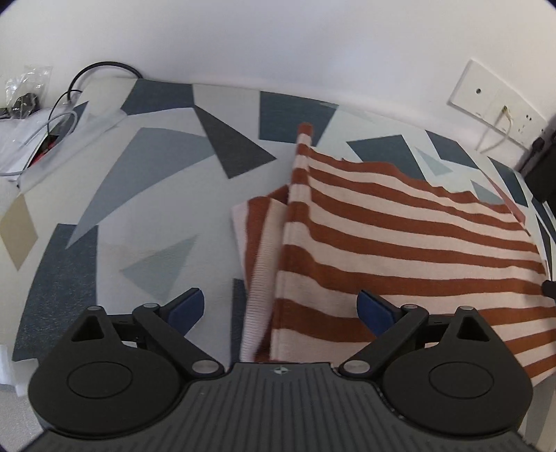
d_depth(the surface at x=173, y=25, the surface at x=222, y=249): 55 mm
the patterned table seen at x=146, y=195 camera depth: 202 mm
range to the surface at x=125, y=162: 221 mm
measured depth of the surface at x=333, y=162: 249 mm
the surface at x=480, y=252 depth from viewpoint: 212 mm
